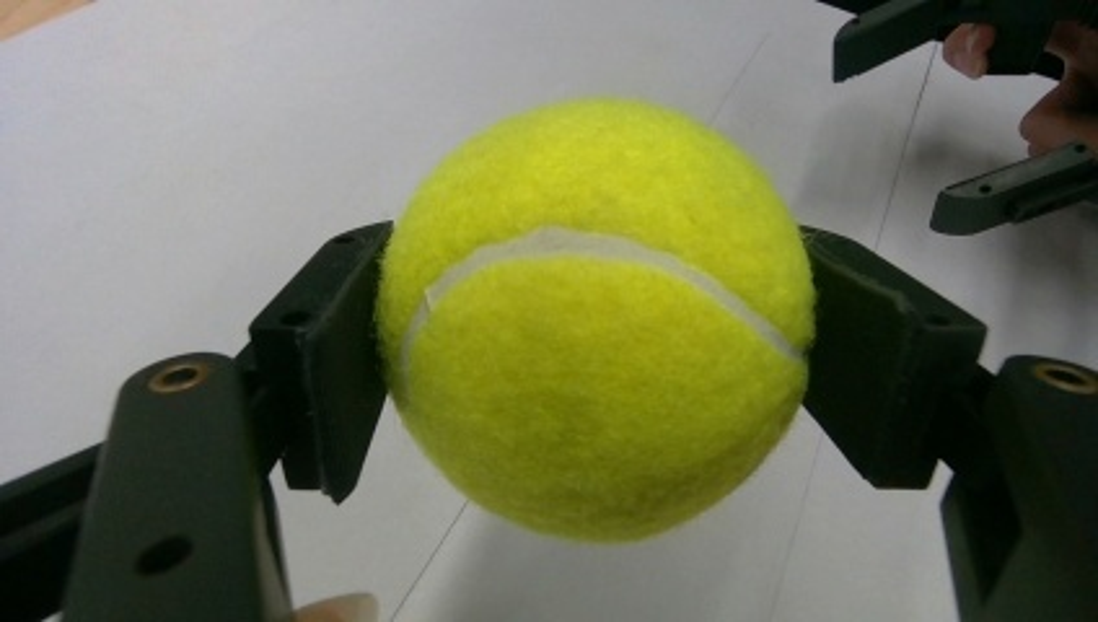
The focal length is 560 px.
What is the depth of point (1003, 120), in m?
0.318
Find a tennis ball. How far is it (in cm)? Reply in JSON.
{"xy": [596, 291], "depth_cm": 5.5}
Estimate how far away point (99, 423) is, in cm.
16.9
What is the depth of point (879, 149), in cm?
29.1
